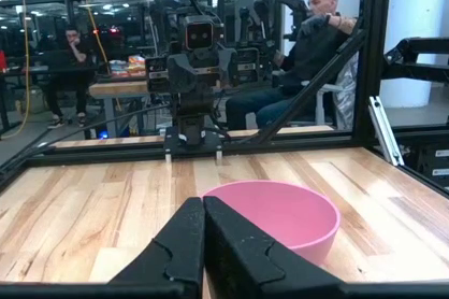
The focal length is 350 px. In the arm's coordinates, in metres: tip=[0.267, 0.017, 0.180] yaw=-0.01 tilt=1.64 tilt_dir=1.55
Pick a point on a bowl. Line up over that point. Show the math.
Bowl: pixel (274, 213)
Going straight down, the gripper lands: below the picture
Error right in the picture ≈ 0.099 m
Error up in the picture ≈ 0.282 m
Picture right, in the arm's axes = (cos(yaw), sin(yaw)) = (cos(-0.01), sin(-0.01)) = (1.000, -0.010)
Picture up, in the arm's axes = (-sin(yaw), cos(yaw)) = (0.010, 1.000)
Move = error right * picture right + error up * picture up = 0.099 * (1.000, -0.010) + 0.282 * (0.010, 1.000) = (0.102, 0.281) m
Target = tip + move = (0.267, 0.017) + (0.102, 0.281) = (0.369, 0.298) m
Length of the move = sqrt(0.102^2 + 0.281^2) = 0.299 m
Lined up already (within 0.02 m)? 0.299 >= 0.02, so no
